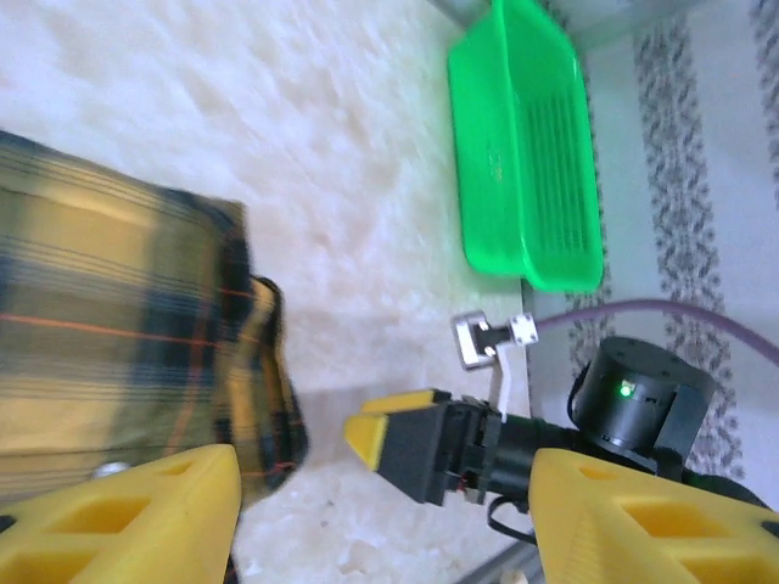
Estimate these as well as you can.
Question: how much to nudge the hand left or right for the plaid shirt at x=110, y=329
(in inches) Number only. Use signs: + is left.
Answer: 5

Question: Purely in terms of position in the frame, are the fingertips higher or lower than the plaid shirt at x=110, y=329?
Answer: lower

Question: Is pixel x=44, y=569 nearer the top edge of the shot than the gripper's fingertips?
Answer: no

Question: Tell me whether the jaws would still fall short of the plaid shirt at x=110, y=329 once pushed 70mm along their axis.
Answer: yes

